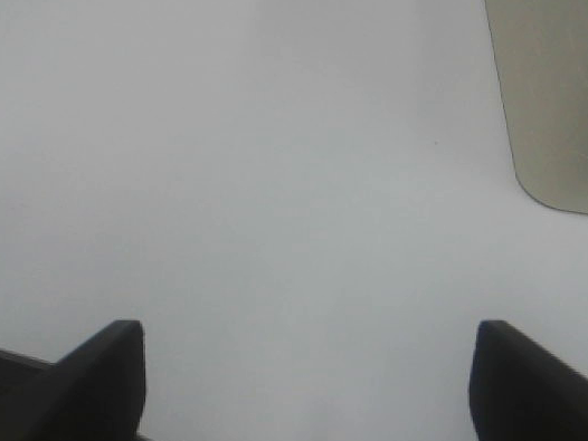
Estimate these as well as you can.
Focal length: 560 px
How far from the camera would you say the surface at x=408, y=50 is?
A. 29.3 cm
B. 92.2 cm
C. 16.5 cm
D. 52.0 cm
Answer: D
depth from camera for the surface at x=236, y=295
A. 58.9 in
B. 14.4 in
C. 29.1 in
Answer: B
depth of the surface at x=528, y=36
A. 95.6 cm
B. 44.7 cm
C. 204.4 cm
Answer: B
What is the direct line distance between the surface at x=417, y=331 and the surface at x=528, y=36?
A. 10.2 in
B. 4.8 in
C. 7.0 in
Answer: A
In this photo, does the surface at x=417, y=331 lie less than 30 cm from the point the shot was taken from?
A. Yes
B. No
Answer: B
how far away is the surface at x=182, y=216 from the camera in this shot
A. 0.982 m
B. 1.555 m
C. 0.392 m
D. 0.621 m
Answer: C
